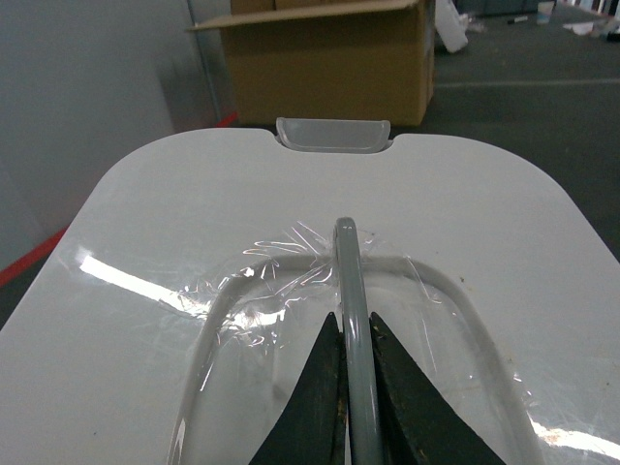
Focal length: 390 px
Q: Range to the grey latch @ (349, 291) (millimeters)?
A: Approximately 95 millimeters.
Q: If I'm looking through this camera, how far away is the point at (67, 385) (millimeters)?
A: Approximately 121 millimeters.
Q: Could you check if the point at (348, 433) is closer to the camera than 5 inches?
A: Yes.
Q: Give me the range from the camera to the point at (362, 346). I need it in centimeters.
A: Approximately 8.2 centimeters.
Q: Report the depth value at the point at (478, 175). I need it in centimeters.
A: Approximately 18.8 centimeters.
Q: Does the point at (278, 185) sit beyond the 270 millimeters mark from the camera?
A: No.
